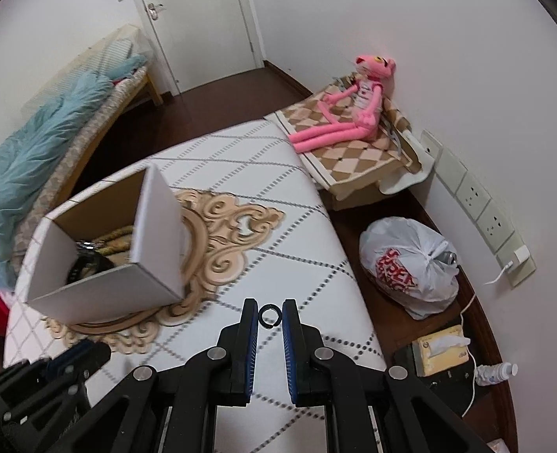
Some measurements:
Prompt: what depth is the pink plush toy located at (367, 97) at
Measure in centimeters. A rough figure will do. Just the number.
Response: 59

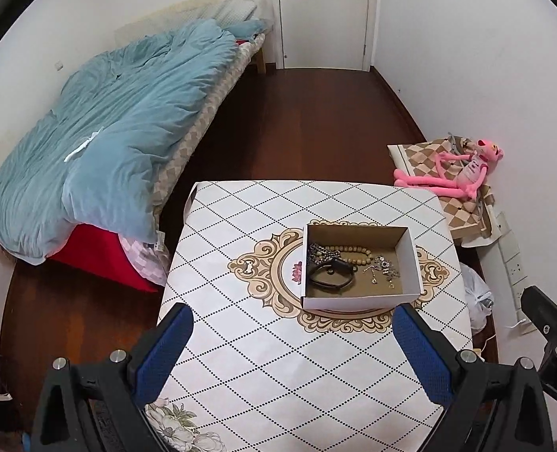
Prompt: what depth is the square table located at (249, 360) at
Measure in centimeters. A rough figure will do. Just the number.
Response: 34

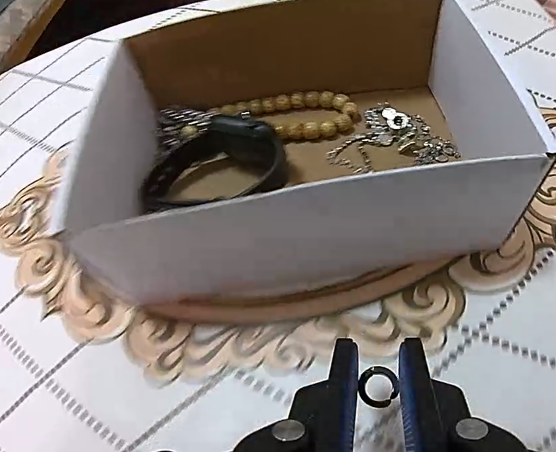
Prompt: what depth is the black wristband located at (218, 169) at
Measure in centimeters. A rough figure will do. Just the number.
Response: 23

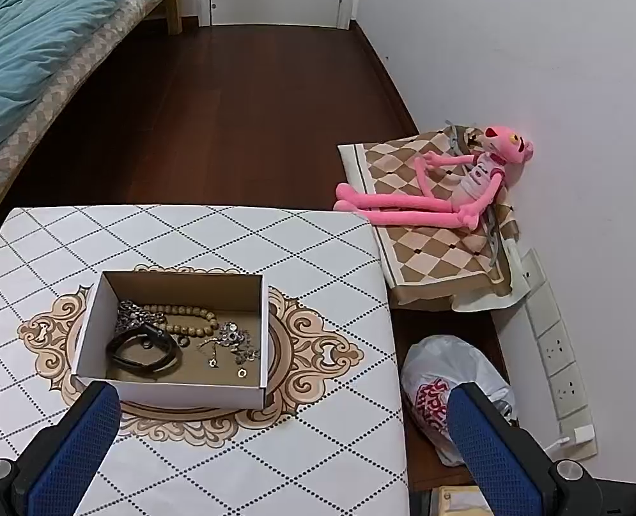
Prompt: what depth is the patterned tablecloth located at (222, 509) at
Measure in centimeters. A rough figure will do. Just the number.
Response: 31

